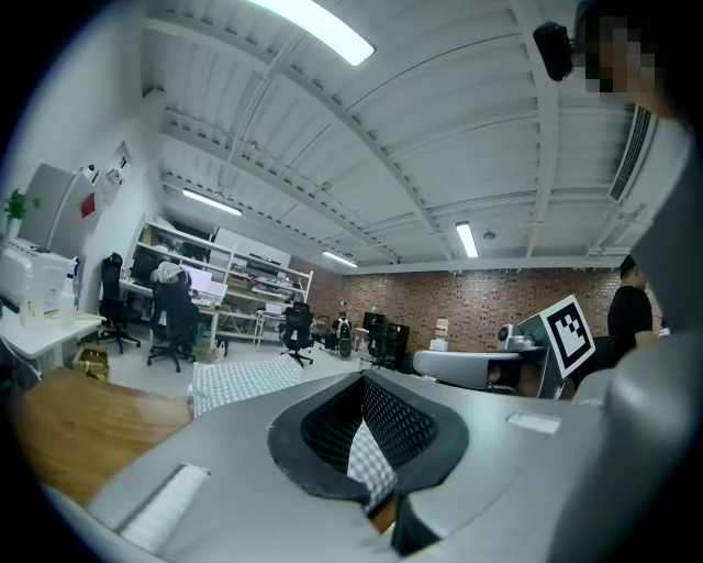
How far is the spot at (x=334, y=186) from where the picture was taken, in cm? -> 223
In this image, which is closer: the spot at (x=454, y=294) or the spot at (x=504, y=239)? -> spot at (x=504, y=239)
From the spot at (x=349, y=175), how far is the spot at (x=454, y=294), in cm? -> 311
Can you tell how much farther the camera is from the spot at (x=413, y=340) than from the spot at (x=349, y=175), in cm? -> 175
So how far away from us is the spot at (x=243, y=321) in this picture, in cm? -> 328
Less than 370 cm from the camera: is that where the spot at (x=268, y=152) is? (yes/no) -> yes
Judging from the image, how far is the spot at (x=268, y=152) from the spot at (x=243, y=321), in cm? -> 334
